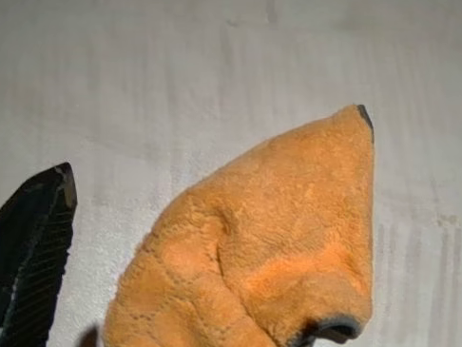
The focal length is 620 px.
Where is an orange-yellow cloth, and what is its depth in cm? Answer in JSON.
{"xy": [245, 280], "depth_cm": 31.3}
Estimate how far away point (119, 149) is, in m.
0.373
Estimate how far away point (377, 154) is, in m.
0.392
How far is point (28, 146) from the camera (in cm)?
36.6
